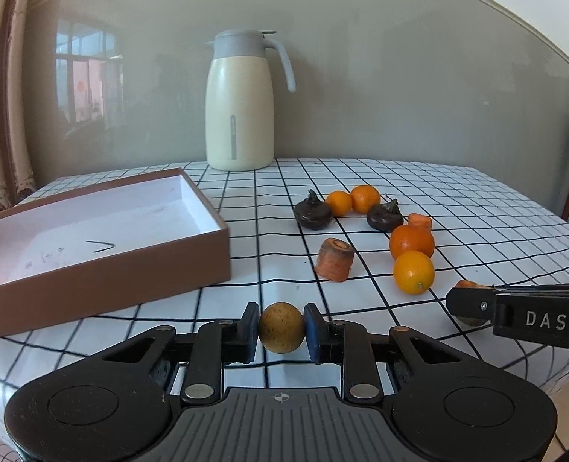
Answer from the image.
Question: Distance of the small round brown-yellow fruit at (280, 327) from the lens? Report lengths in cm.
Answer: 12.3cm.

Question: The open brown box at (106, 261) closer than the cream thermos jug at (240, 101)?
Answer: Yes.

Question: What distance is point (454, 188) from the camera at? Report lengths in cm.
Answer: 47.9cm.

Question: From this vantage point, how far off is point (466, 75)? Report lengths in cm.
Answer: 55.8cm.

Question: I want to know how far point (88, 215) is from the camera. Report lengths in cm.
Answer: 31.5cm.

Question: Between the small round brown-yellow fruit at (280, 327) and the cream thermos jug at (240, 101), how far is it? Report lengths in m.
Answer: 0.433m.

